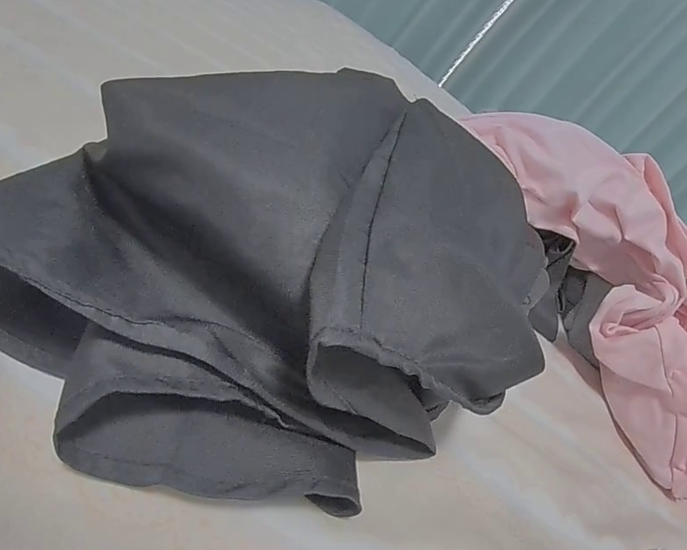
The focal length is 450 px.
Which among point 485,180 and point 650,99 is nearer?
point 485,180

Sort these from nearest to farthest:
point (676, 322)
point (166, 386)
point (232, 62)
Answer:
1. point (166, 386)
2. point (676, 322)
3. point (232, 62)

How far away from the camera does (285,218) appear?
0.14 m

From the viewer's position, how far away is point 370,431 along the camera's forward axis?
0.505ft

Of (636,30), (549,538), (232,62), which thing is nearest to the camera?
(549,538)

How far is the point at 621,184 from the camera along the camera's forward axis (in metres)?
0.32

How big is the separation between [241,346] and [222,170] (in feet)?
0.18

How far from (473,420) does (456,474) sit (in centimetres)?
4.2

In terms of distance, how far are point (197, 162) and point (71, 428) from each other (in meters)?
0.08

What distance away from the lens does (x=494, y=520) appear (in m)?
0.16

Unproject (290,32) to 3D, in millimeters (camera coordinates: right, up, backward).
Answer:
(-85, 349, -657)

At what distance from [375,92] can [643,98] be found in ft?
4.75

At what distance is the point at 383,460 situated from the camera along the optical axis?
0.16 metres

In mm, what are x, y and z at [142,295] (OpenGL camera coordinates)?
(-62, -4, -140)

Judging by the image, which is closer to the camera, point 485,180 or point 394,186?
point 394,186

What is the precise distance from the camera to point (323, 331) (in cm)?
11.5

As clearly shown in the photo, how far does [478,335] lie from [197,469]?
3.67 inches

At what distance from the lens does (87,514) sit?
9.8 centimetres

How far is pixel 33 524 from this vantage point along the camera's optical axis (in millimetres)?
90

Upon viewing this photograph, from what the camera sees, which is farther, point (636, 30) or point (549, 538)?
point (636, 30)

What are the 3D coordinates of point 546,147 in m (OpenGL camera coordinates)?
(0.129, 0.092, -0.290)

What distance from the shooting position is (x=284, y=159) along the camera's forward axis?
154mm

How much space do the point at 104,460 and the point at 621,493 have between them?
29.1cm
